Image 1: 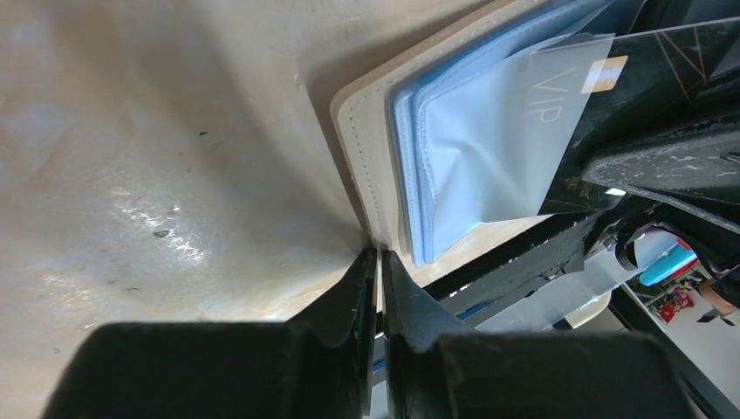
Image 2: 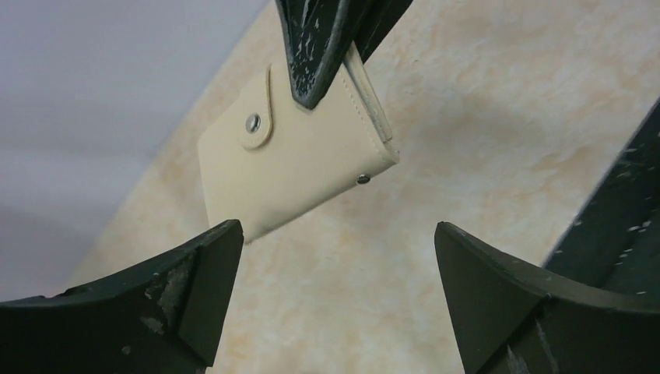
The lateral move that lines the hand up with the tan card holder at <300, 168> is 16 millimetres to the left.
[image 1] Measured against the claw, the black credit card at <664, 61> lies right.
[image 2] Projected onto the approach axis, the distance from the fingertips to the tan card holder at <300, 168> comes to 25 millimetres.
